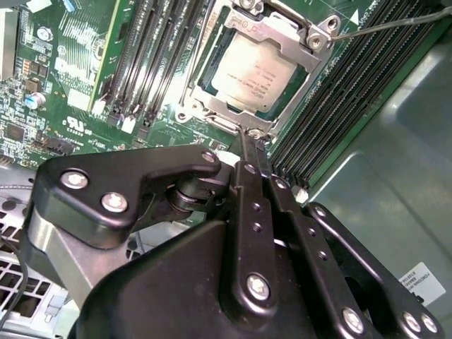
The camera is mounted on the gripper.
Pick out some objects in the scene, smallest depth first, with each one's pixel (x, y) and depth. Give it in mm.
1. green motherboard: [89, 75]; 178 mm
2. perforated metal panel: [37, 313]; 201 mm

